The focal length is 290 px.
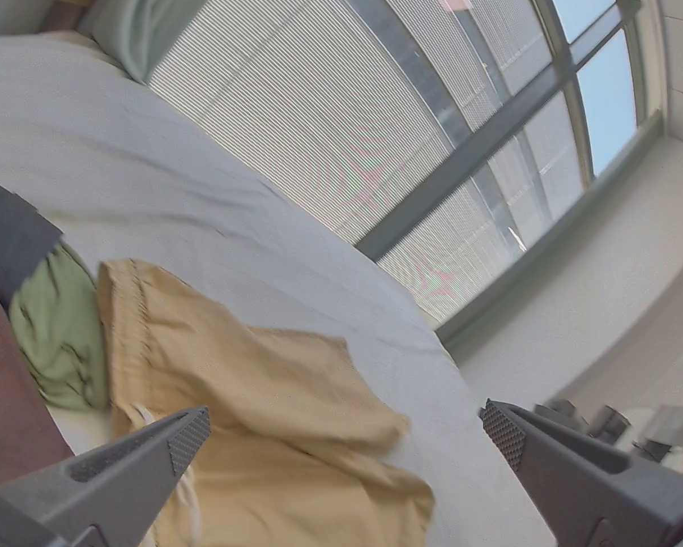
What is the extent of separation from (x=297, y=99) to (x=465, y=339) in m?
1.910

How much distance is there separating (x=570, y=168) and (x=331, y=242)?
1868 millimetres

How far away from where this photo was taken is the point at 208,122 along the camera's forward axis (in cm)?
100.6

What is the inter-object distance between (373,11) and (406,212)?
3.062 feet

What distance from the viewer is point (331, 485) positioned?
304 millimetres

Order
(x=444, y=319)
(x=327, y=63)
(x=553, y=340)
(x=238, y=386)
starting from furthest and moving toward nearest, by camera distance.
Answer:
(x=444, y=319)
(x=553, y=340)
(x=327, y=63)
(x=238, y=386)

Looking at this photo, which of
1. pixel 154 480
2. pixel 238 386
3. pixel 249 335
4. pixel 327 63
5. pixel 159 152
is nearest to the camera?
pixel 154 480

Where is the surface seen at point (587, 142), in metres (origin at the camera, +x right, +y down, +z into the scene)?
(1.702, -0.891, 1.539)

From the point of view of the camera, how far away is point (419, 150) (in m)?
1.347

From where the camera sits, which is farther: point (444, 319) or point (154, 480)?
point (444, 319)

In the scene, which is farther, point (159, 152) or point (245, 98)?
point (245, 98)

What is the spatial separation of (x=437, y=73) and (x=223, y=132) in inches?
38.52

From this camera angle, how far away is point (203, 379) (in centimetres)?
21.9

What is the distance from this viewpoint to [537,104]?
119.7cm

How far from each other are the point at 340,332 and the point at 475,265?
1524 millimetres

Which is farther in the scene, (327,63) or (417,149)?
(417,149)

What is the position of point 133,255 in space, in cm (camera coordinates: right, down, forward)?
(-25.8, -2.0, 31.7)

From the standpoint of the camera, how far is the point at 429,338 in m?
1.290

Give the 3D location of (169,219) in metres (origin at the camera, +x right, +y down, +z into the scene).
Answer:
(-0.275, -0.086, 0.423)

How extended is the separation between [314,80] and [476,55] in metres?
0.805

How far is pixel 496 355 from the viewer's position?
1.885 m

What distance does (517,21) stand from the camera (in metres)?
1.028

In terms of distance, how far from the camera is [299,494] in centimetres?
27.1
